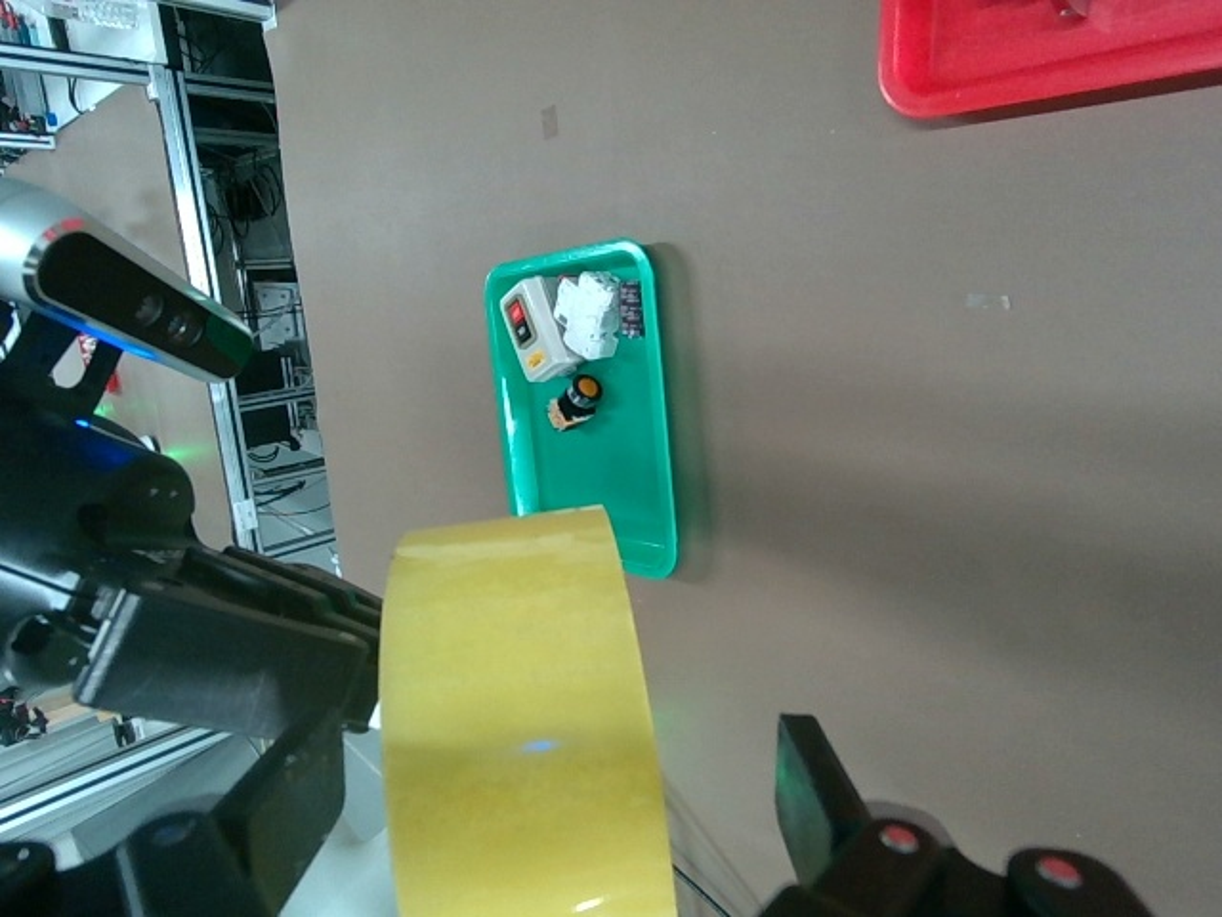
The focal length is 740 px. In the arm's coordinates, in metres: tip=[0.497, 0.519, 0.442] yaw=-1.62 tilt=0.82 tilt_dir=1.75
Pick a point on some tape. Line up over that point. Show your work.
Tape: pixel (518, 726)
Spot straight below the gripper: (567, 730)
Gap right in the picture ~ 0.000 m
Gap up in the picture ~ 0.008 m
Picture right, in the arm's axes = (cos(yaw), sin(yaw)) = (cos(-1.62), sin(-1.62)) = (-0.049, -0.999)
Picture up, in the arm's axes = (-sin(yaw), cos(yaw)) = (0.999, -0.049)
Move = gap right * picture right + gap up * picture up = 0.000 * (-0.049, -0.999) + 0.008 * (0.999, -0.049) = (0.008, 0.000) m
New position = tip + move = (0.497, 0.519) + (0.008, 0.000) = (0.505, 0.519) m
Length of the move = sqrt(0.008**2 + 0.000**2) = 0.008 m
Lined up to begin with (within 0.02 m)? 0.008 < 0.02, so yes
